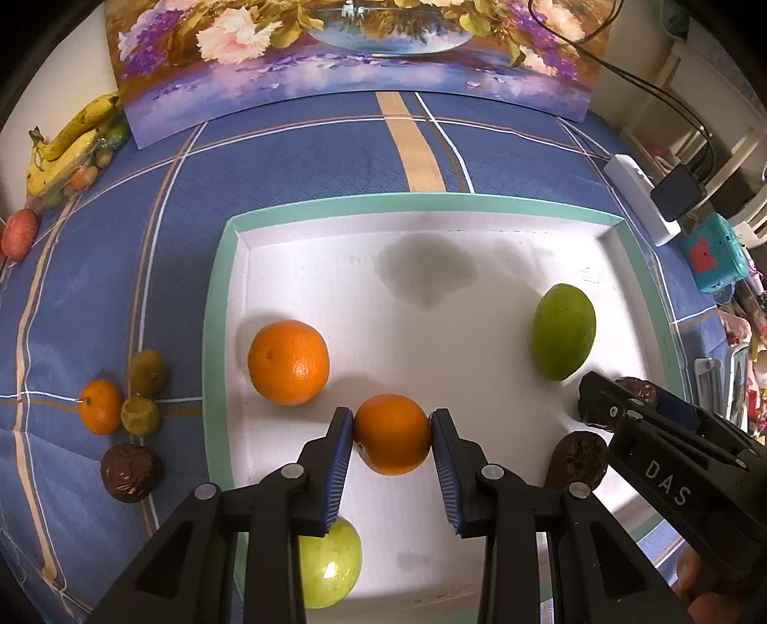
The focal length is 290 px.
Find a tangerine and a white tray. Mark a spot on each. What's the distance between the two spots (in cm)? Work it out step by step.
Tangerine: at (288, 363), depth ~ 11.4 cm
White tray: at (422, 291), depth ~ 16.2 cm
Difference in the image plane ~ 6.9 cm
Depth difference = 16.2 - 11.4 = 4.8 cm
Distance = sqrt(difference in the image plane**2 + depth difference**2) = sqrt(6.9**2 + 4.8**2) = 8.4 cm
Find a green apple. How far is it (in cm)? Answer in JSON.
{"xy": [331, 559], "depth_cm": 8.9}
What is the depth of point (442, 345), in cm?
15.4
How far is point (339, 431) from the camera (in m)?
0.097
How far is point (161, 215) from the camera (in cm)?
16.6
